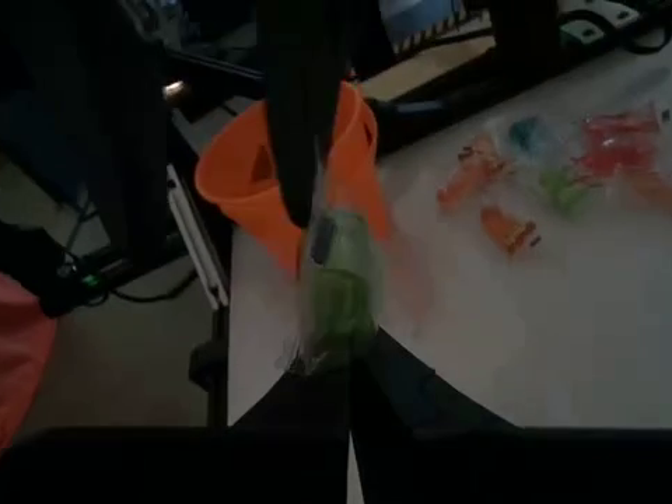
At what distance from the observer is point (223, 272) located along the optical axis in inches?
17.54

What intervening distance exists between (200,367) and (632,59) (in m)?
0.470

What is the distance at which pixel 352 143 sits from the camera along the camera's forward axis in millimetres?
320

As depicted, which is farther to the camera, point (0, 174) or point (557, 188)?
point (0, 174)

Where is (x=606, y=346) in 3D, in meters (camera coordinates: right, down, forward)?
(0.156, 0.055, 0.273)

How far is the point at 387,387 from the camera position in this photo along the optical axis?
0.070 m

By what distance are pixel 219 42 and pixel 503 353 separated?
0.701 metres

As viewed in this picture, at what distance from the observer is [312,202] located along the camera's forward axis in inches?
3.66

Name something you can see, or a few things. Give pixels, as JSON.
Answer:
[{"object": "green candy", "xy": [340, 286]}]

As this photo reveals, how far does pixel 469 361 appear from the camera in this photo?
0.299m

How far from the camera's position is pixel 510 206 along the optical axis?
368 mm

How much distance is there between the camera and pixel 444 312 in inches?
13.00

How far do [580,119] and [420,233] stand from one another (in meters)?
0.167

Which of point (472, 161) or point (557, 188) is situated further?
point (472, 161)

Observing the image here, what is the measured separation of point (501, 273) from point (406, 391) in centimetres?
28.5

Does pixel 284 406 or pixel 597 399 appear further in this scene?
pixel 597 399

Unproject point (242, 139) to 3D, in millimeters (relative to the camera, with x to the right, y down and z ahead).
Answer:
(-85, -102, 409)

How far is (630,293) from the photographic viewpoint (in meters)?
0.287
